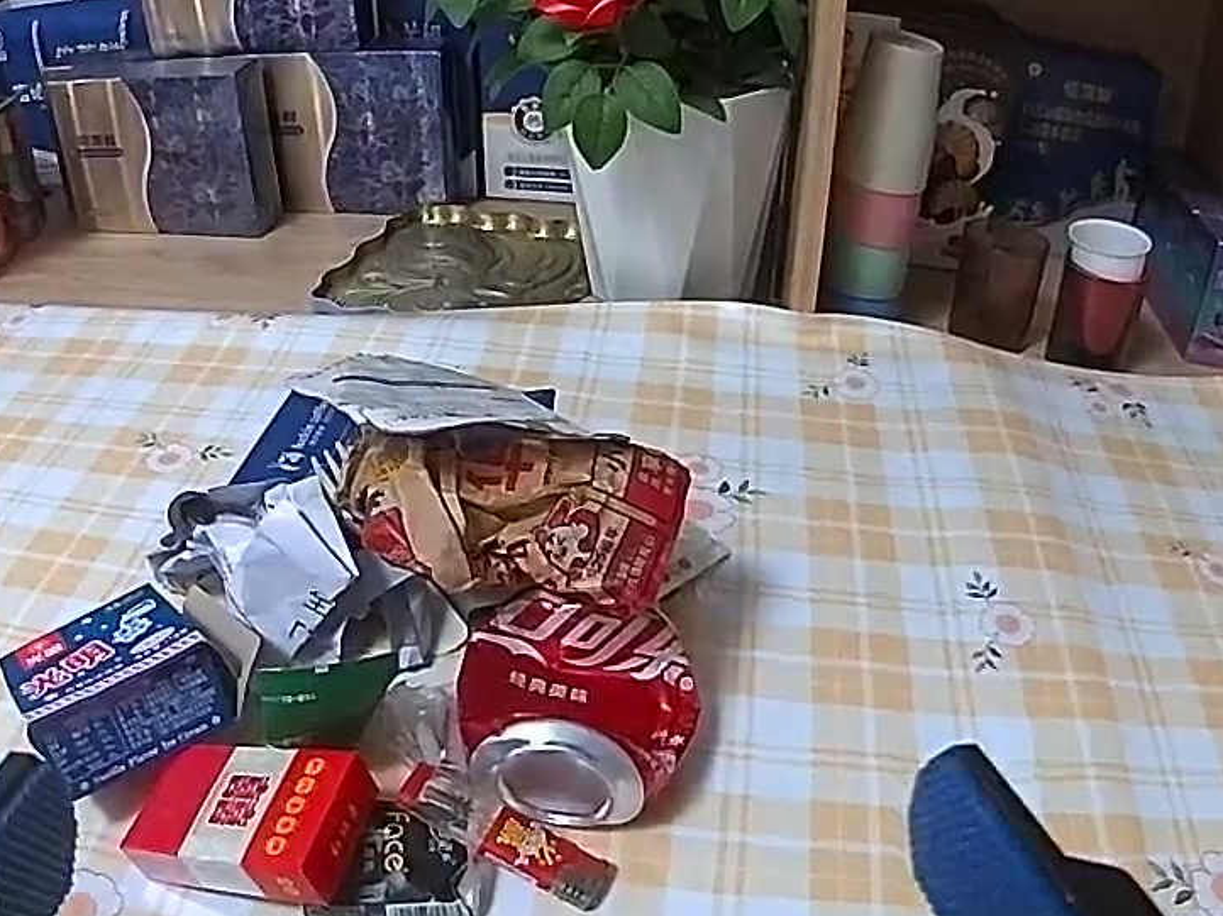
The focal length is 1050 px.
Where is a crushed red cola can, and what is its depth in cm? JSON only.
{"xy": [593, 761], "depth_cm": 36.9}
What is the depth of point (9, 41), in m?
0.987
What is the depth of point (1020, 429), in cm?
60.8
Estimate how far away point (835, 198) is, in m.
0.683
